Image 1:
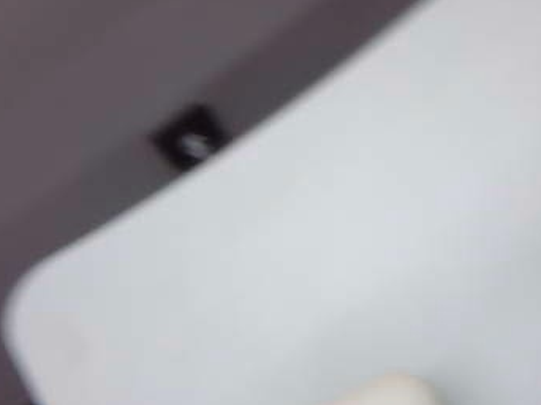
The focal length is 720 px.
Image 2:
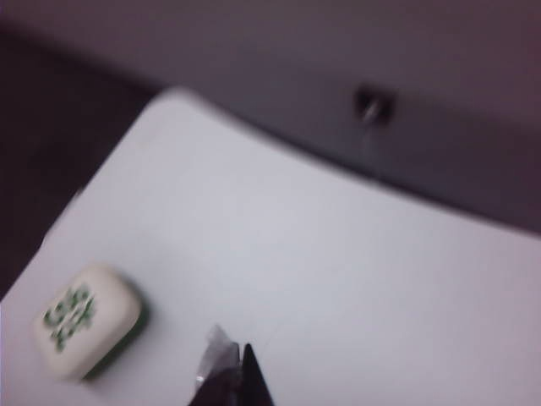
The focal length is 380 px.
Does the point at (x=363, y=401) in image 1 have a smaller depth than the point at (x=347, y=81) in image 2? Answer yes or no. yes
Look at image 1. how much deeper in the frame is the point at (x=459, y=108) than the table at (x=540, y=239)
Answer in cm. about 7.3 cm
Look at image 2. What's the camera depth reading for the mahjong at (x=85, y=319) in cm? about 39.4 cm
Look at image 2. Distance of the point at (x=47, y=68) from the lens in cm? about 186.3 cm
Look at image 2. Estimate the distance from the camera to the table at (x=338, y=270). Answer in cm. about 41.8 cm
